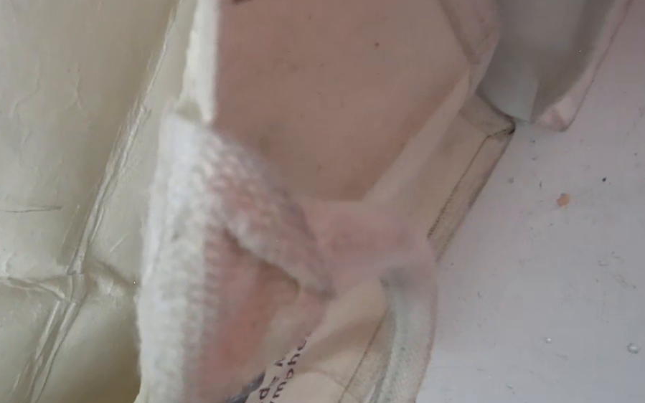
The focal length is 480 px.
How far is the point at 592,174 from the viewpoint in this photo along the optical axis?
0.321 m

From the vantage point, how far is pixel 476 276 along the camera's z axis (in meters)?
0.330

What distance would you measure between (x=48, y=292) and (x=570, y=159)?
0.296 meters

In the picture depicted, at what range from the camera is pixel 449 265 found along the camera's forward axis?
335 mm

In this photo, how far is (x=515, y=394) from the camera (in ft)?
1.038

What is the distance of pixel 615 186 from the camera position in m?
0.316

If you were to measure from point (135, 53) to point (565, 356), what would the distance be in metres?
0.276

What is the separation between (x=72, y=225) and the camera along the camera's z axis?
0.219 metres

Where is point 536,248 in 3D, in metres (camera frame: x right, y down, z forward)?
(0.114, 0.027, 0.324)

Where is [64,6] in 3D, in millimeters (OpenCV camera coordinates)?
(-104, -75, 180)

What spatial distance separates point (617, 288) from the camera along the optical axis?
0.310 meters

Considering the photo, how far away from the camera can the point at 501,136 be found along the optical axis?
0.327 metres

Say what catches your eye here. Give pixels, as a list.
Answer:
- white handle strap (199, 226)
